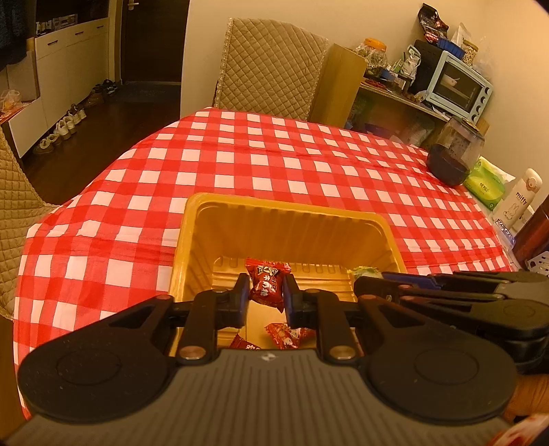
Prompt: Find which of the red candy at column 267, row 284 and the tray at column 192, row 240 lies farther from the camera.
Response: The tray

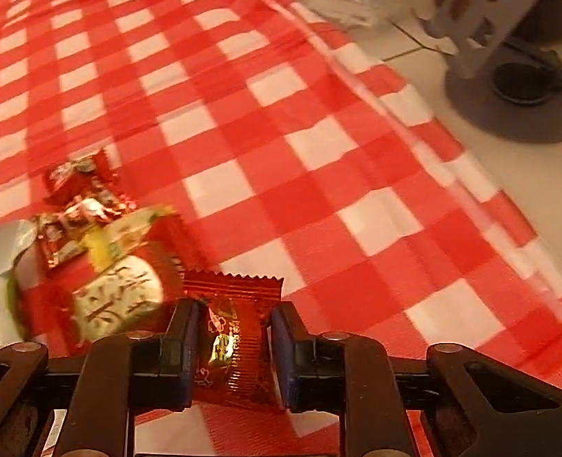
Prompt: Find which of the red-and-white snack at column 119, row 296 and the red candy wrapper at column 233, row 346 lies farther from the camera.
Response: The red-and-white snack

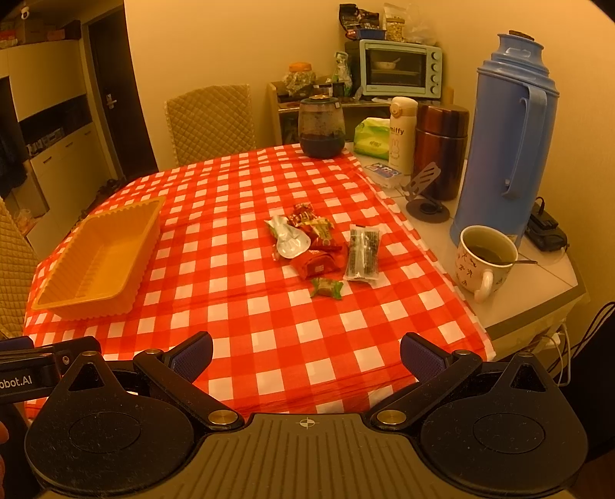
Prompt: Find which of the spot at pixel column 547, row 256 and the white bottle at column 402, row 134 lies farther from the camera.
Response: The white bottle at column 402, row 134

